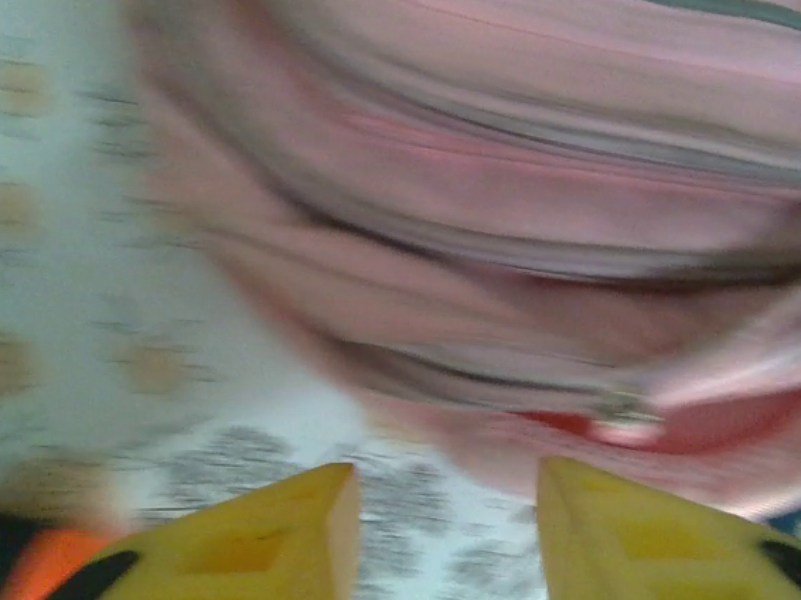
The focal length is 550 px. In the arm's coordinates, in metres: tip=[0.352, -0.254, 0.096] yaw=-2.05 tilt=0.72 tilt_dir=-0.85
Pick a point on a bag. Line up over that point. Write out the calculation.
Bag: at (556, 197)
Spot straight below the gripper: (368, 451)
Error right in the picture: about 0.044 m
Error up in the picture: about 0.070 m
Picture right, in the arm's axes = (cos(yaw), sin(yaw)) = (cos(-2.05), sin(-2.05)) = (-0.461, -0.887)
Picture up, in the arm's axes = (-sin(yaw), cos(yaw)) = (0.887, -0.461)
Move = error right * picture right + error up * picture up = 0.044 * (-0.461, -0.887) + 0.070 * (0.887, -0.461) = (0.042, -0.071) m
Target = tip + move = (0.352, -0.254) + (0.042, -0.071) = (0.394, -0.325) m
Length of the move = sqrt(0.042^2 + (-0.071)^2) = 0.082 m
Lined up before the move (within 0.02 m)? 0.082 >= 0.02, so no
